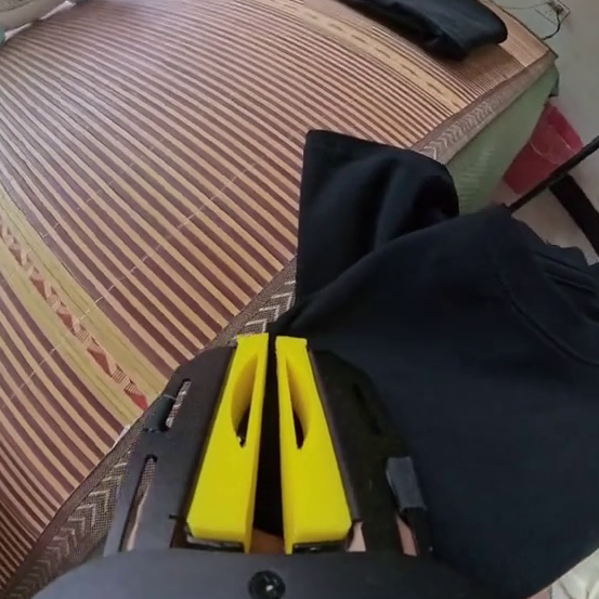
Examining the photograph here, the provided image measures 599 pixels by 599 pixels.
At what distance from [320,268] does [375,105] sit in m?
0.209

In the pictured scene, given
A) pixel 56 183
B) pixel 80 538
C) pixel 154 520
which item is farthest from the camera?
pixel 56 183

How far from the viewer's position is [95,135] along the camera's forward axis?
0.713 feet

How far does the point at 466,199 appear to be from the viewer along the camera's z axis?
30.9 centimetres

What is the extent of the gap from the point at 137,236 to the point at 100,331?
0.236 feet

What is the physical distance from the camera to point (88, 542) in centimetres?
12.5

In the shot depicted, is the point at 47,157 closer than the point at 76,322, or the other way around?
the point at 76,322

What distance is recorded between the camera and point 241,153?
0.764ft

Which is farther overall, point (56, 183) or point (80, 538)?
point (56, 183)

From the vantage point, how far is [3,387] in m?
0.142

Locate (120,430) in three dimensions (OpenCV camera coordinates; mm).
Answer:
(-113, 79, 158)

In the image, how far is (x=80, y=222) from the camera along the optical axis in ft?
0.631

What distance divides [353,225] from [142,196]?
6.09 inches

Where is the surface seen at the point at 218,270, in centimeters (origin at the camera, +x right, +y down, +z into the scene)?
(-5.5, -2.1, 20.4)

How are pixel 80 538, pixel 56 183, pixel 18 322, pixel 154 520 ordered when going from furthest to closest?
pixel 56 183, pixel 18 322, pixel 80 538, pixel 154 520

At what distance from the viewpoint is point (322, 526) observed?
0.056 m

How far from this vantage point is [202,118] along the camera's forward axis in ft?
0.782

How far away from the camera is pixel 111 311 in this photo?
180 mm

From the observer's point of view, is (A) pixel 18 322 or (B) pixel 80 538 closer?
(B) pixel 80 538

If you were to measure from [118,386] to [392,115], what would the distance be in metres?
0.339

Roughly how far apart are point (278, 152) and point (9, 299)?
0.239 meters

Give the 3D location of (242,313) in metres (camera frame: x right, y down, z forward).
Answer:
(-0.038, 0.009, 0.200)

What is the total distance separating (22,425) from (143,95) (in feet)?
0.987
